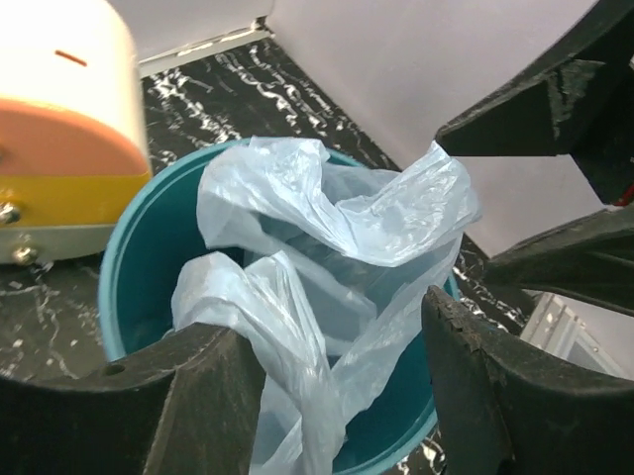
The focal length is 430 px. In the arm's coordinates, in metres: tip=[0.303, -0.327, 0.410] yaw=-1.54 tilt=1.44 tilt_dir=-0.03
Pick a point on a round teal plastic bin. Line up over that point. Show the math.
Round teal plastic bin: at (155, 241)
Going straight down, the gripper lands at: (194, 435)
Gap right in the image ≈ -0.074 m
Gap up in the image ≈ 0.095 m
Image right, in the arm's axes = (cos(yaw), sin(yaw)) = (cos(-1.54), sin(-1.54)) = (0.031, -1.000)
Image up, in the arm's axes = (-sin(yaw), cos(yaw)) = (1.000, 0.031)
Move = gap right · image right + gap up · image up = -0.074 · (0.031, -1.000) + 0.095 · (1.000, 0.031) = (0.093, 0.077) m
Goal = tip + move = (0.303, -0.327) + (0.093, 0.077) = (0.396, -0.250) m
Length of the move = √(0.093² + 0.077²) = 0.121 m
Already lined up (within 0.02 m)? 0.121 ≥ 0.02, so no
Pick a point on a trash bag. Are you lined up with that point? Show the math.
Trash bag: at (347, 232)
Going straight down, the gripper lands at: (194, 435)
Gap right in the image ≈ 0.001 m
Gap up in the image ≈ 0.027 m
Image right, in the arm's axes = (cos(yaw), sin(yaw)) = (cos(-1.54), sin(-1.54)) = (0.031, -1.000)
Image up, in the arm's axes = (-sin(yaw), cos(yaw)) = (1.000, 0.031)
Move = gap right · image right + gap up · image up = 0.001 · (0.031, -1.000) + 0.027 · (1.000, 0.031) = (0.027, 0.000) m
Goal = tip + move = (0.303, -0.327) + (0.027, 0.000) = (0.330, -0.327) m
Length of the move = √(0.027² + 0.000²) = 0.027 m
Lined up (within 0.02 m)? 0.027 ≥ 0.02, so no
